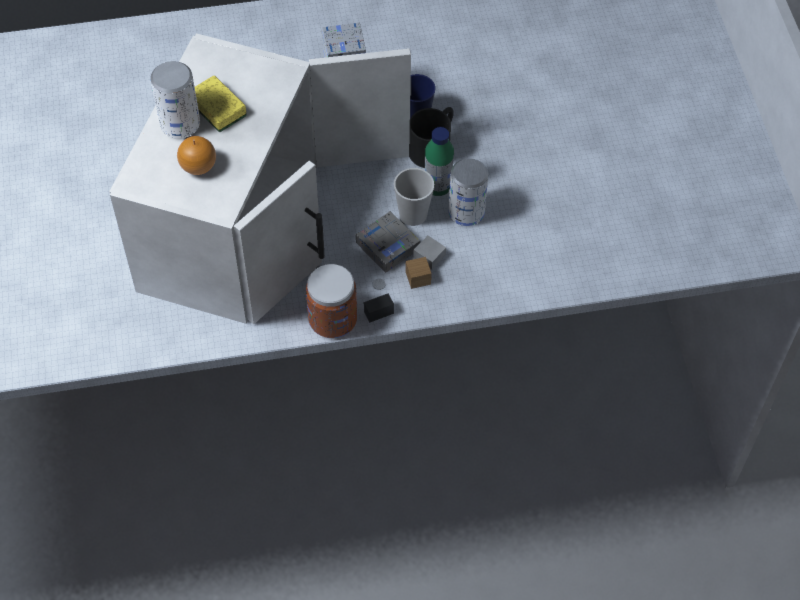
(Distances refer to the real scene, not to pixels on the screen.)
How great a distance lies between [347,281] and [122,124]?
24.53 inches

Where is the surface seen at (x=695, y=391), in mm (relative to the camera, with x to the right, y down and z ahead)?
(703, 218, 3493)

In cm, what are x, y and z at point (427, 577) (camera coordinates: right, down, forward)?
(6.1, 61.4, 324.6)

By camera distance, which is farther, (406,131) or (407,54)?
(406,131)

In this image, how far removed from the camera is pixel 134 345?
8.274ft

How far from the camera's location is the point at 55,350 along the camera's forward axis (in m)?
2.515

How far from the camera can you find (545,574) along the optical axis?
3.252 metres

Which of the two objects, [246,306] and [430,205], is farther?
[430,205]

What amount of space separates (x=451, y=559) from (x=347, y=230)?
958 mm

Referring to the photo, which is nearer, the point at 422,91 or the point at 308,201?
the point at 308,201

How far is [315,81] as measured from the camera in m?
2.524

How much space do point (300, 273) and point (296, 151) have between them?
25.9cm

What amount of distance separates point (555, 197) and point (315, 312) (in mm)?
527

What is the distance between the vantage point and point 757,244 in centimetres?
264.5

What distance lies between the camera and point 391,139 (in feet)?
8.826

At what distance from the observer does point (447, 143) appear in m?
2.597

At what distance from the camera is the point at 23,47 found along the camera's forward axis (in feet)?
9.460

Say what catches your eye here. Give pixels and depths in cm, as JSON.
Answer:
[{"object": "sponge", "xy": [219, 104], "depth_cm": 240.5}, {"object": "jar", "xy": [331, 301], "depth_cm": 243.6}]
